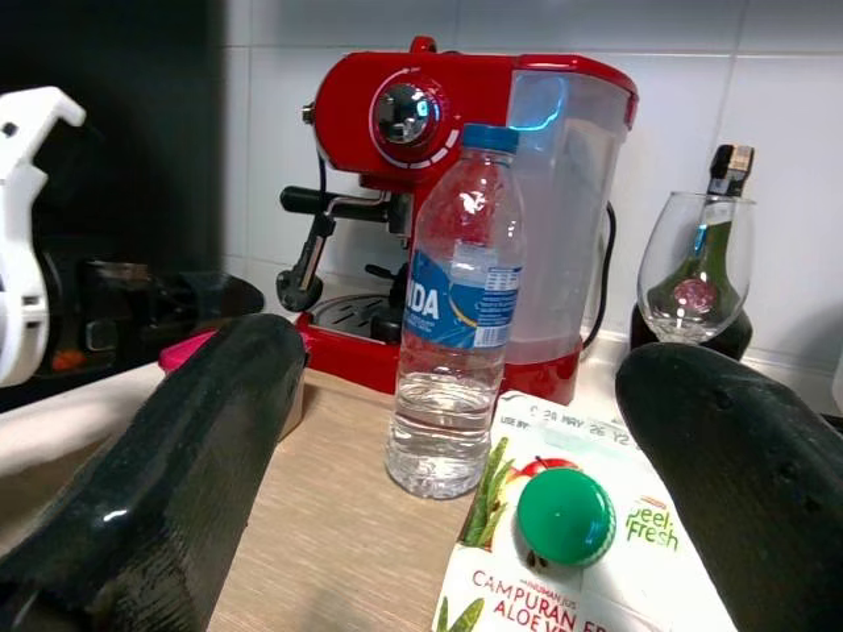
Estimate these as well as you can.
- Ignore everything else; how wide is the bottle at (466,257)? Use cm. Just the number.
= 6.0
